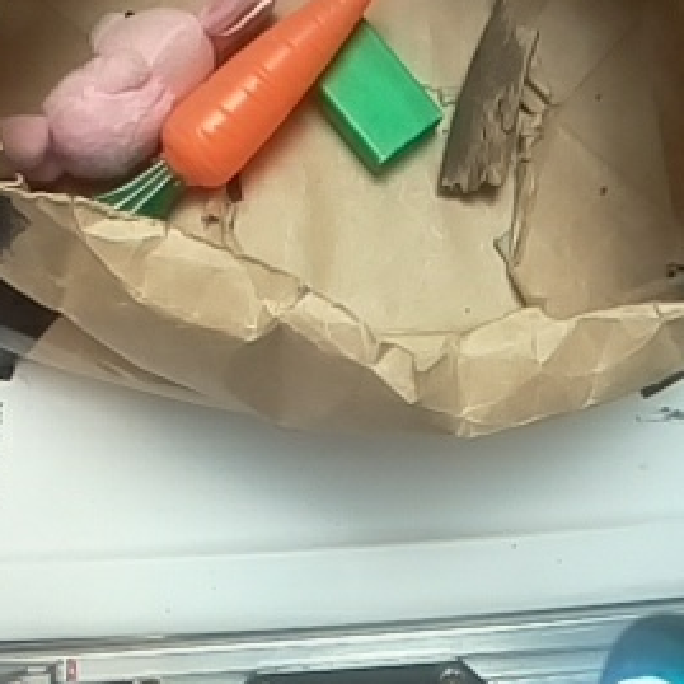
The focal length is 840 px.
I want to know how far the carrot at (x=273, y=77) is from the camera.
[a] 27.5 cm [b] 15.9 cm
a
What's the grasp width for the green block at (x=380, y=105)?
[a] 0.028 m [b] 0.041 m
b
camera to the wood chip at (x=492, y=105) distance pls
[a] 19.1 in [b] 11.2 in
b
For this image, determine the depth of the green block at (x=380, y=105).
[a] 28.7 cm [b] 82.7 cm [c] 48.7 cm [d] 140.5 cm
a
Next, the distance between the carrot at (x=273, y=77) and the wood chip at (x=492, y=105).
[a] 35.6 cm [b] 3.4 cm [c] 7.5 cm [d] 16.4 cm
c
